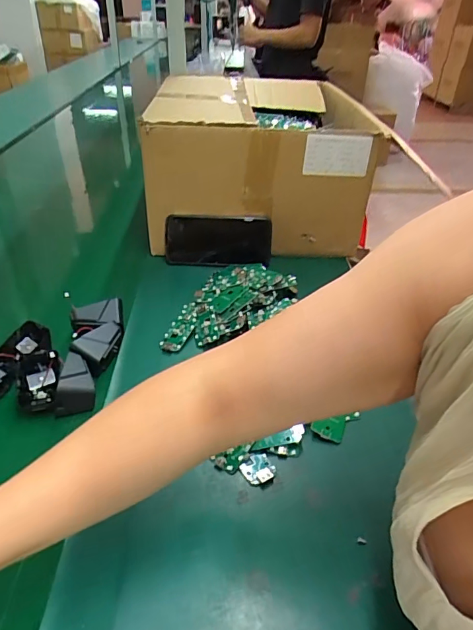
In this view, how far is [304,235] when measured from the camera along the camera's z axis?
76.8 centimetres

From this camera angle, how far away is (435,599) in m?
0.236

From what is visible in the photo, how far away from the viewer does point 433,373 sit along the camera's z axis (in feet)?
0.857

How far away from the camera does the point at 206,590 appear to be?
33.9cm

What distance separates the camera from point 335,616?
13.01 inches

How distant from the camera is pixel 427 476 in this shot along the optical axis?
26.1 centimetres

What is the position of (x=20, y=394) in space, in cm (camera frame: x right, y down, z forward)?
(-23.3, 8.6, 48.4)

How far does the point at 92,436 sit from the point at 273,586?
185 millimetres

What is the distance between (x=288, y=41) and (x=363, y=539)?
7.132ft

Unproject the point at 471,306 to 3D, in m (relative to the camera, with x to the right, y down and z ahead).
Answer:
(0.121, -0.005, 0.231)

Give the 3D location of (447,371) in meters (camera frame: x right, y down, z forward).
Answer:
(0.117, 0.031, 0.249)

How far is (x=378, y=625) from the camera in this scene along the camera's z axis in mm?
326

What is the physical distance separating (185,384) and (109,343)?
24.9 centimetres

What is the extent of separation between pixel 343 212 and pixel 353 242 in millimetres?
65

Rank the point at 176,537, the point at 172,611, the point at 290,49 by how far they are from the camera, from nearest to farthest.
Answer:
the point at 172,611
the point at 176,537
the point at 290,49

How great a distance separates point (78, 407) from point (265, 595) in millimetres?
265

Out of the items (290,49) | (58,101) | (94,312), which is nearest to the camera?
(94,312)

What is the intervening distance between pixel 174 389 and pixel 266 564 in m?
0.167

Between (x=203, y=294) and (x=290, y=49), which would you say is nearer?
(x=203, y=294)

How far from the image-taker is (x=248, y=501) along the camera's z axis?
408 millimetres

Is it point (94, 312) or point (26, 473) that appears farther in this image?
point (94, 312)

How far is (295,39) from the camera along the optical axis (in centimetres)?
205.6
